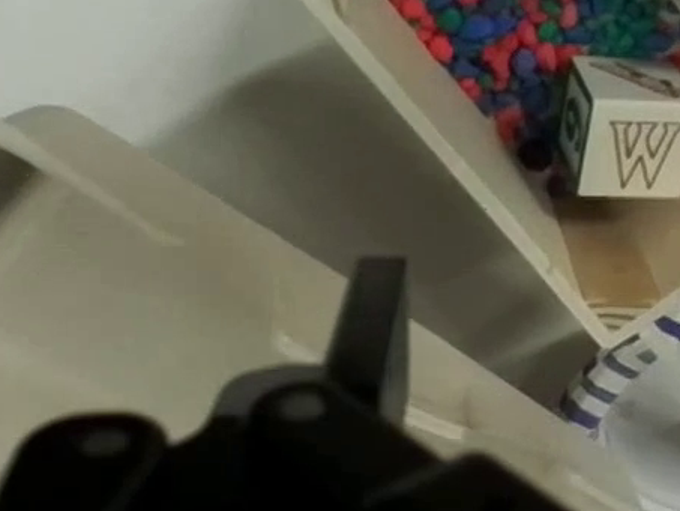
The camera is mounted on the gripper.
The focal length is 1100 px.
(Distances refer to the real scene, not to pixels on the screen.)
What's the length of the vector from point (x=578, y=57) to point (x=5, y=184)?
Answer: 6.0 in.
What's the length of the vector from point (x=365, y=343) to point (x=219, y=438)?
Answer: 0.8 in.
What's the length of the vector from point (x=57, y=393) to point (x=620, y=217)?
Answer: 6.9 in.
What distance is point (x=365, y=343) from the camera at?
Answer: 5.2 in.
camera to point (x=620, y=217) distance pls
Answer: 12.3 in.
What depth does the camera see point (x=5, y=184) at?
Answer: 11.4 in.
